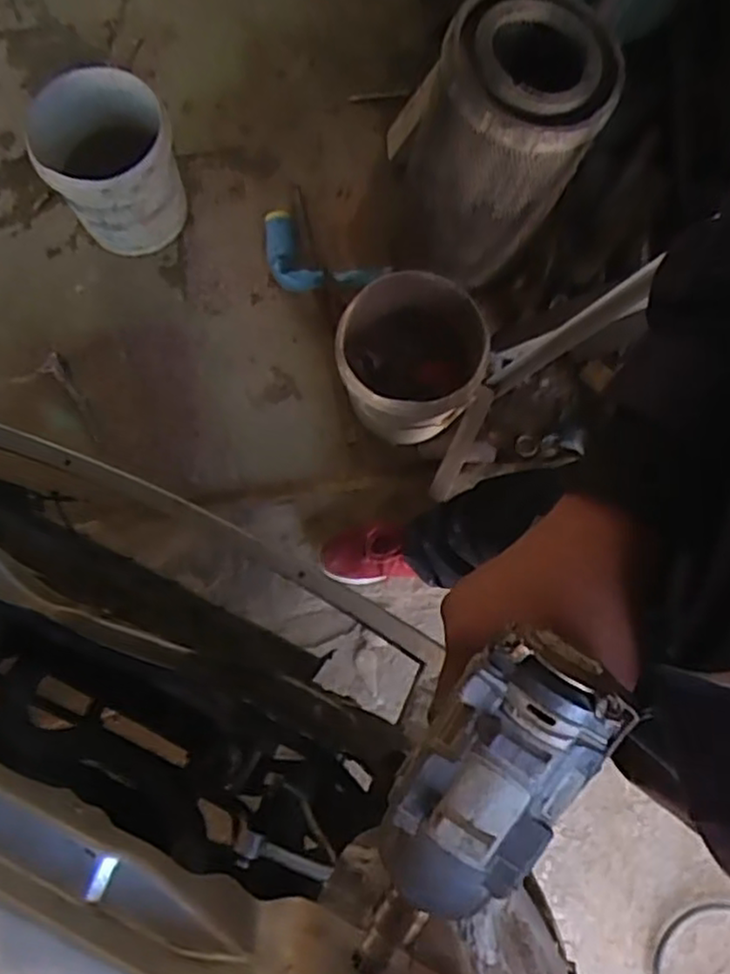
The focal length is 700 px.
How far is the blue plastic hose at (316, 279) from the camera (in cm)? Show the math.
Edge pixels: (264, 216), (374, 280)
Actual span ≈ 27.4 cm
Apparent span = sqrt((374 - 264)^2 + (280 - 216)^2) = 127 px
Depth = focal length * actual span / apparent span = 700 * 27.4 / 127 = 151.0 cm
